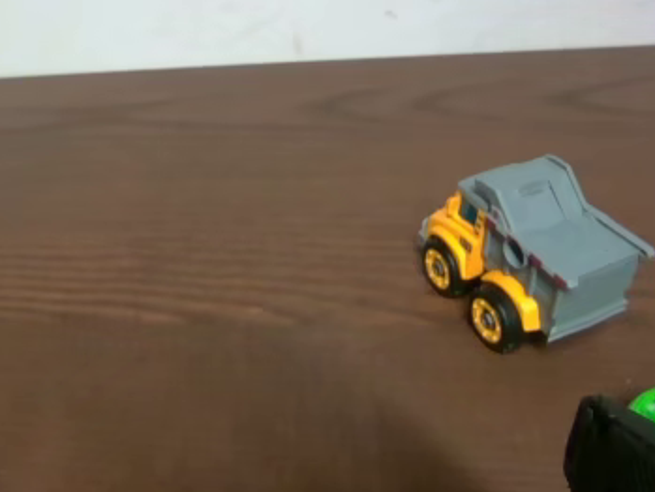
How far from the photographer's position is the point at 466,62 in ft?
1.896

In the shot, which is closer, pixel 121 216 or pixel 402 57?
pixel 121 216

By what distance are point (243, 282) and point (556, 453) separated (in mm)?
181

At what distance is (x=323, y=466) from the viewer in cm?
26.6

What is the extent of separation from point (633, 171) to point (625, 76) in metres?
0.154

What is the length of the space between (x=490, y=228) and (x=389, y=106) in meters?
0.252

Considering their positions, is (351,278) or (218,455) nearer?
(218,455)

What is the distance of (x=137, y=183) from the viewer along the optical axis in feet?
1.454

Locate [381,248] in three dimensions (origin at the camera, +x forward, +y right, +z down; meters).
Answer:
(0.375, 0.032, 0.001)

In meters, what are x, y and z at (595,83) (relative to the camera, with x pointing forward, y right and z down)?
(0.530, 0.224, -0.138)

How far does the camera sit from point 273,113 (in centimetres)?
51.8

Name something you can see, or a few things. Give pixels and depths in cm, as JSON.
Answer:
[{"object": "truck", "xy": [530, 250], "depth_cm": 27.6}]

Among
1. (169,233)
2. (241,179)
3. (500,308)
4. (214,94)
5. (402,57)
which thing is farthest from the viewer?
(402,57)

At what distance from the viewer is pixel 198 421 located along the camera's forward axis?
0.284 m

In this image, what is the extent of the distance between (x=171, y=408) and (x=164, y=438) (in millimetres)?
16

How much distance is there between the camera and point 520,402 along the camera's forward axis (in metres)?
0.289

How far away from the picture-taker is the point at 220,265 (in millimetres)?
368

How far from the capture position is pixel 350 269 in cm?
36.2
